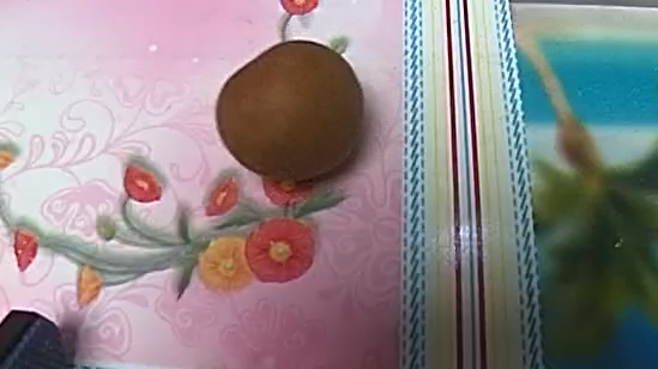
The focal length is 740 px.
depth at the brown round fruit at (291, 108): 11.7 centimetres.
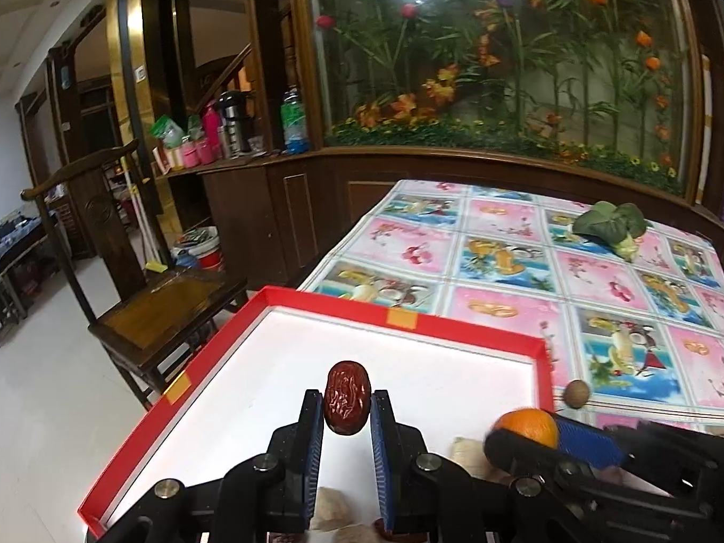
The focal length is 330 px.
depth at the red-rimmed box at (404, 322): 27.4 centimetres.
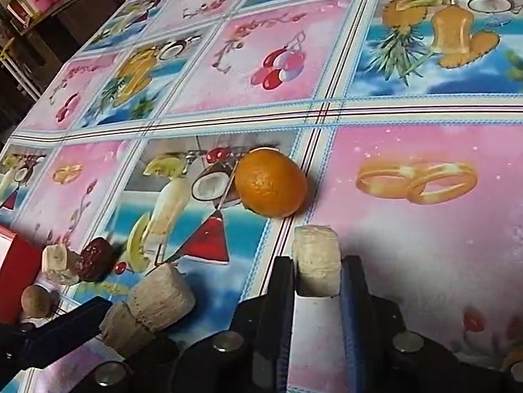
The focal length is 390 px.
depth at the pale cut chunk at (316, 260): 12.0 centimetres.
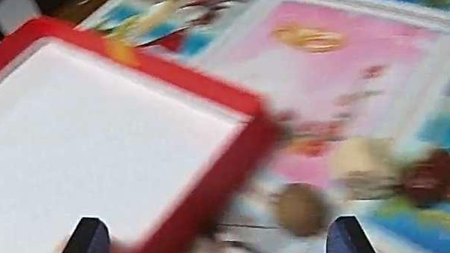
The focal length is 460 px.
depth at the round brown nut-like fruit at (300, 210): 18.0 centimetres.
